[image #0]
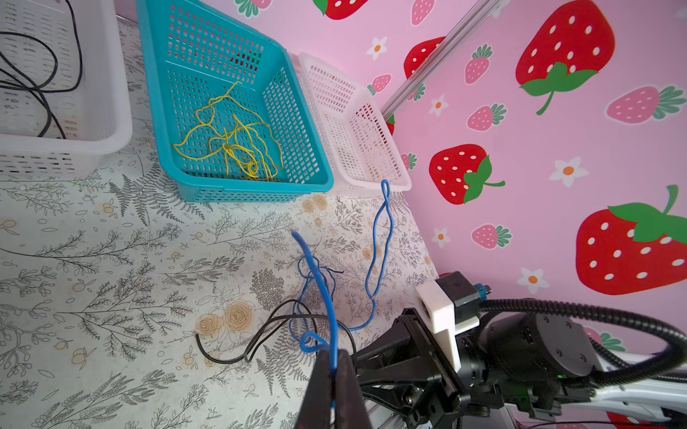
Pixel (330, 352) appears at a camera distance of 9.0 cm.
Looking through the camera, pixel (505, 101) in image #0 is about 64.3 cm away.
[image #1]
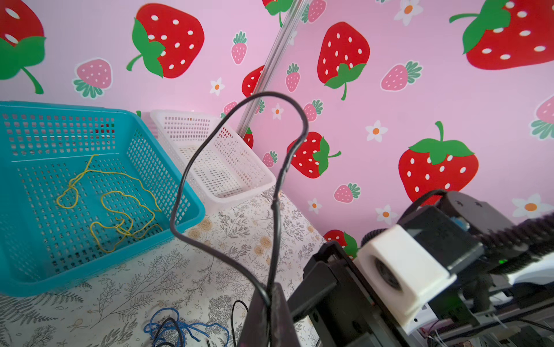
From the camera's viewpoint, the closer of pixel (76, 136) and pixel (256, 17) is pixel (76, 136).
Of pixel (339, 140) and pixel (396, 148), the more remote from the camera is pixel (339, 140).
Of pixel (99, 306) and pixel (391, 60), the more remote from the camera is pixel (391, 60).
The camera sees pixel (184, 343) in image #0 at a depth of 30.0 cm.
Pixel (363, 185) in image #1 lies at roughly 66.8 cm from the camera.
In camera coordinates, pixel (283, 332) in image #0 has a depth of 38.0 cm.
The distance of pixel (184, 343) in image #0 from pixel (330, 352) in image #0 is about 29.4 cm.
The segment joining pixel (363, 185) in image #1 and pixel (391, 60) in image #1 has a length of 35.9 cm.
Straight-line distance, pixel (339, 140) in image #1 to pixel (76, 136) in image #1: 72.9 cm.
